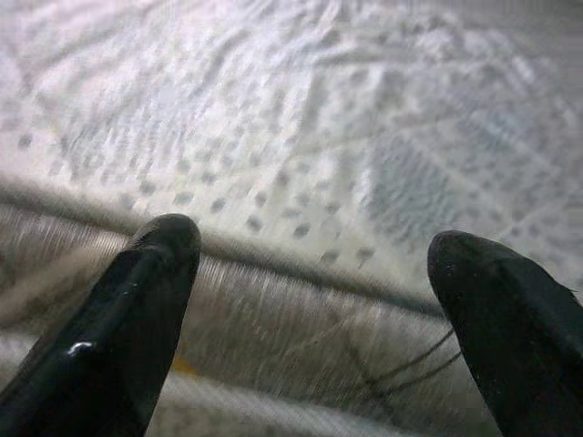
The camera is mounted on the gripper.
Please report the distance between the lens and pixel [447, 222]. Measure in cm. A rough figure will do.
22

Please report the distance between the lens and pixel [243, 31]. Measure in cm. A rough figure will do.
34

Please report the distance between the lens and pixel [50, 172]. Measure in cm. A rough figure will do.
17

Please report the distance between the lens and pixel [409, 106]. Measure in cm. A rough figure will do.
31

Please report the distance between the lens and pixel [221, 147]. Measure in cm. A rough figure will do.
22

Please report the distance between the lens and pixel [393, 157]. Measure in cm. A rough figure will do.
25

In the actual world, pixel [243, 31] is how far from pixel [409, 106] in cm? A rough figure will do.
17

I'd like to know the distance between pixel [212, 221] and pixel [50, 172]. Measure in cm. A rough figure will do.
8

